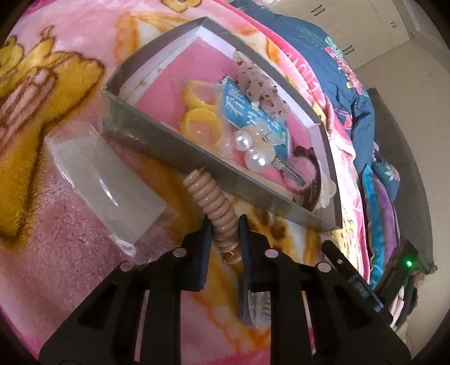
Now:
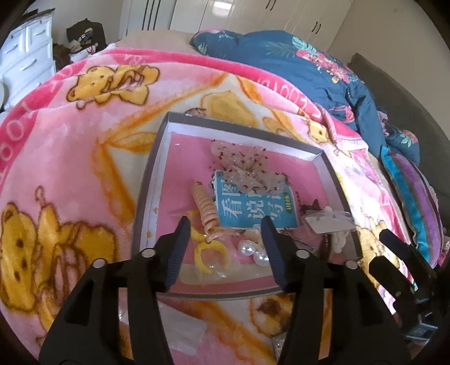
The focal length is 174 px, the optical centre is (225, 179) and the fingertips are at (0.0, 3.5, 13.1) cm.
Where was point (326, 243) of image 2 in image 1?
[315, 189]
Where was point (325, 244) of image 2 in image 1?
[314, 189]
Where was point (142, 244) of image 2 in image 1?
[130, 85]
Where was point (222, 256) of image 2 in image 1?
[215, 132]
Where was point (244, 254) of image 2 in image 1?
[238, 145]
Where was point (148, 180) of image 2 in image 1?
[162, 44]
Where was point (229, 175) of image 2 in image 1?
[238, 85]
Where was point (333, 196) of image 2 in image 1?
[322, 162]
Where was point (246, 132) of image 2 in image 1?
[265, 67]
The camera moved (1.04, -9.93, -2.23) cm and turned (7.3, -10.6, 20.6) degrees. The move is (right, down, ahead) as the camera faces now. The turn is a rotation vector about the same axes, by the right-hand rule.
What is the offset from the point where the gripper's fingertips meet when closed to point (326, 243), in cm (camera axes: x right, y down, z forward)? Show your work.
Same point in image 1: (315, 189)
Lens distortion: too large to triangulate
Estimated depth ~ 20.1 cm
Right of the camera ~ 14.3 cm
Down from the camera ~ 9.1 cm
From the fingertips = (right, down, depth) - fingertips = (14.3, 9.1, 20.1) - (0.0, 3.5, 13.1) = (14.3, 5.6, 7.0) cm
Would closing now pinch that exact spot? no
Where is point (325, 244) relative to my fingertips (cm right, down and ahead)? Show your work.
Same point in image 1: (314, 189)
Lens distortion: too large to triangulate
Estimated depth ~ 20.1 cm
Right of the camera ~ 14.1 cm
Down from the camera ~ 9.2 cm
From the fingertips = (right, down, depth) - fingertips = (14.1, 9.2, 20.1) - (0.0, 3.5, 13.1) = (14.1, 5.7, 7.0) cm
Would closing now pinch that exact spot? no
